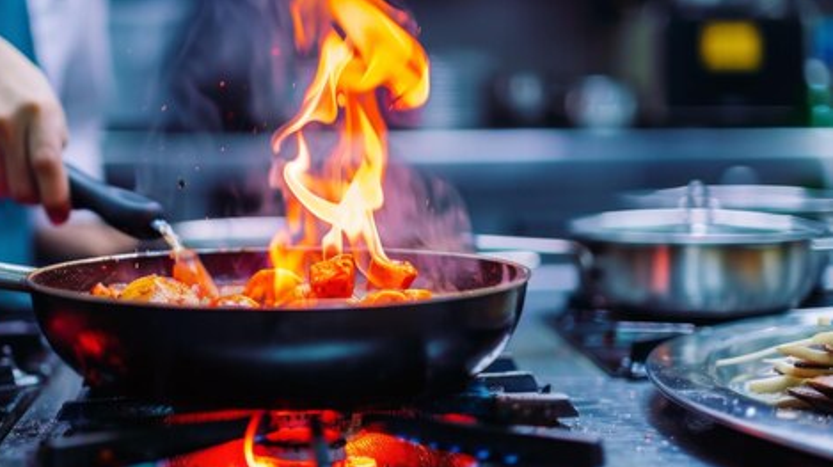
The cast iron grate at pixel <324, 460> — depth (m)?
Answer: 0.851
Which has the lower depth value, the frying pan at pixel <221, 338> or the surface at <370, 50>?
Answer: frying pan at pixel <221, 338>
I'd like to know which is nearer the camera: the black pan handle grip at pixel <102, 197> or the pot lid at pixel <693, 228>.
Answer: black pan handle grip
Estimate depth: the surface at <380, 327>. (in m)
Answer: 0.880
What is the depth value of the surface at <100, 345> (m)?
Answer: 0.912
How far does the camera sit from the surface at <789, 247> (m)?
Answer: 1.177
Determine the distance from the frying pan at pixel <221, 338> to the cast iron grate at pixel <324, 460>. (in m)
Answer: 0.084
